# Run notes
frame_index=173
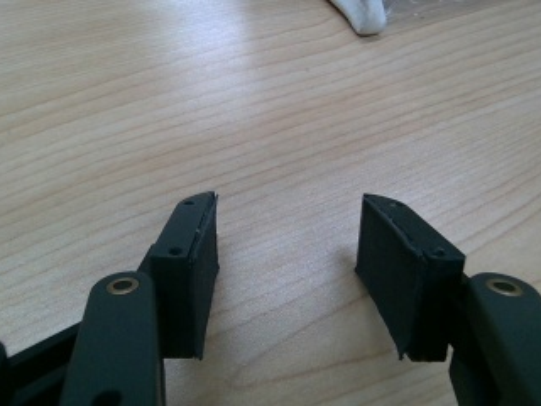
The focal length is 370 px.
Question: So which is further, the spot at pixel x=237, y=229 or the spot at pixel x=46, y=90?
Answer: spot at pixel x=46, y=90

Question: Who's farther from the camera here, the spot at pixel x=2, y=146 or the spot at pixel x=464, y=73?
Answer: spot at pixel x=464, y=73

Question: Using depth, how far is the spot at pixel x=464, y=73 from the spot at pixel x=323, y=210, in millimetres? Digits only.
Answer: 94

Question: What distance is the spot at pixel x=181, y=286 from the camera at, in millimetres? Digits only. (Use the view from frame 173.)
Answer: 69

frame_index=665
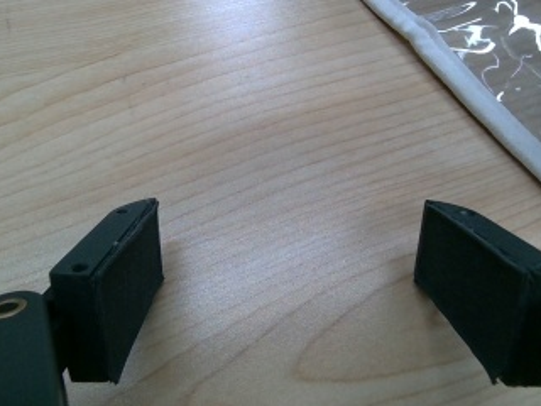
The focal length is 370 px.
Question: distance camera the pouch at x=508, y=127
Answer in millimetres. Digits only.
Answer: 134

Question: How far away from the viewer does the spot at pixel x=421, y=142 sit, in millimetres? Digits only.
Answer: 130

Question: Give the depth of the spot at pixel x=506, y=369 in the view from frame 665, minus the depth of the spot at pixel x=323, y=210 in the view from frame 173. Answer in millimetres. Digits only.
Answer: -57

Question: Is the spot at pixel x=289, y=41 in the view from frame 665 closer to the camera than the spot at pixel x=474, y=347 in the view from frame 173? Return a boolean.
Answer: False

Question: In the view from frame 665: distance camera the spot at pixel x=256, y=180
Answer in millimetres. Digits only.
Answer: 120

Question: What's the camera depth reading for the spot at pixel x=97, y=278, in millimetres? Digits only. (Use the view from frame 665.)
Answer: 61

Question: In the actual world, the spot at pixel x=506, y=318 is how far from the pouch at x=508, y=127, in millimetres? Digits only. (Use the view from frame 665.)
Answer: 96

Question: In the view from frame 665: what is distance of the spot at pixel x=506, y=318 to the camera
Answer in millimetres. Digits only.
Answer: 63

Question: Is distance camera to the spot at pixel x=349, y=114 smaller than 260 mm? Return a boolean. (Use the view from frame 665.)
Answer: True

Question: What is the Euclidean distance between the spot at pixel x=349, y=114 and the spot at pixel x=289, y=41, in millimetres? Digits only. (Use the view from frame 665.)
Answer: 44

